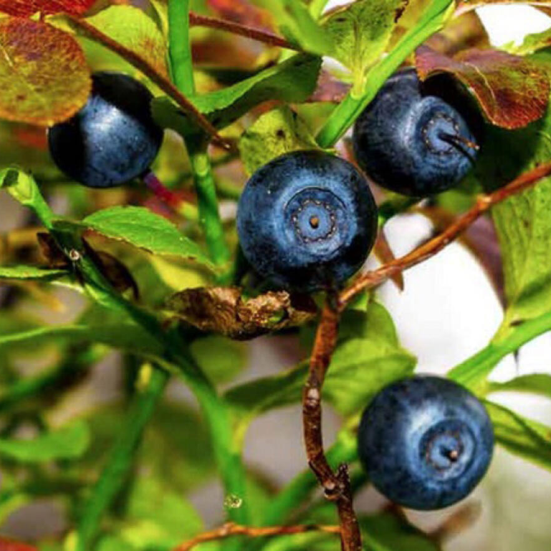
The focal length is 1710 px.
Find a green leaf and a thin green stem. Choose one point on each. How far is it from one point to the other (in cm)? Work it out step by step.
Green leaf: pixel (541, 215), depth ≈ 11.0 cm
Thin green stem: pixel (176, 361), depth ≈ 11.2 cm
Difference across the image ≈ 2.5 cm
Depth difference = 11.2 - 11.0 = 0.2 cm
Straight-line distance = √(difference across the image² + depth difference²) = √(2.5² + 0.2²) = 2.5 cm
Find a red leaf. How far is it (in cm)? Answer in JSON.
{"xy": [494, 83], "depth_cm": 9.8}
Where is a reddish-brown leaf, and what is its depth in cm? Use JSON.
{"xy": [240, 310], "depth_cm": 9.6}
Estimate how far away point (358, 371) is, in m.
0.113
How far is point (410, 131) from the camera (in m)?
0.103
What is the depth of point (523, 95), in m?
0.098
